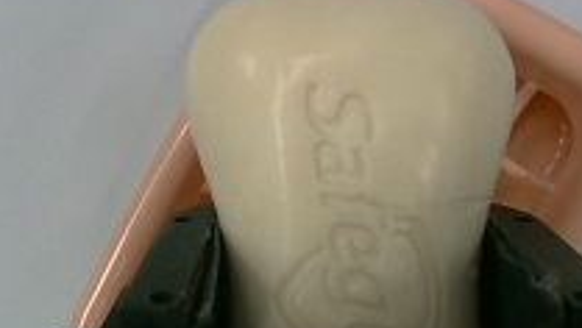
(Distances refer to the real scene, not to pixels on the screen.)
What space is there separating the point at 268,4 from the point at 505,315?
0.054m

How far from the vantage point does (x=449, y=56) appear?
0.082 metres

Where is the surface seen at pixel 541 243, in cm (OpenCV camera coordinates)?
(3.5, 1.1, 8.4)

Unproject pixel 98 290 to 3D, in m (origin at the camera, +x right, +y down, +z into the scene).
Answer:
(-0.043, 0.028, 0.133)

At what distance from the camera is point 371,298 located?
80mm

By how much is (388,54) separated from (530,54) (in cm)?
5.3

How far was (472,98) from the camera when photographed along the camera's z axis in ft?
0.269

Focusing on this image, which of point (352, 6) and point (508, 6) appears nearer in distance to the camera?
point (352, 6)

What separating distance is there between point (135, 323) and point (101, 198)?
0.108 meters

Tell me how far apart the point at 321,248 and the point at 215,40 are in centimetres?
3.3

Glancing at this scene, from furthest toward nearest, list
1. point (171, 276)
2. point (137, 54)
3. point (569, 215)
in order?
point (137, 54) → point (569, 215) → point (171, 276)

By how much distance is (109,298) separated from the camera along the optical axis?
0.432ft

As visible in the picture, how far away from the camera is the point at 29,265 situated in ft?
0.581

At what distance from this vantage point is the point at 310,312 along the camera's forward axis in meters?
0.080

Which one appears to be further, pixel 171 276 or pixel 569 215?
pixel 569 215

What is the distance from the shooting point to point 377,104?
80mm

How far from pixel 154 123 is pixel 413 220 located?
0.106 metres

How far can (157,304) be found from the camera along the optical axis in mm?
72

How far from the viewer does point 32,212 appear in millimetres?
177

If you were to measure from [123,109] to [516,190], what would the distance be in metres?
0.106

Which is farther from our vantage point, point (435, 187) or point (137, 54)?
point (137, 54)

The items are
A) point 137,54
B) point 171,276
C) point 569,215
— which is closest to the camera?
point 171,276

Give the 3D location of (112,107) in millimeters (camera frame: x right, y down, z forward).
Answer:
(-50, -16, 172)
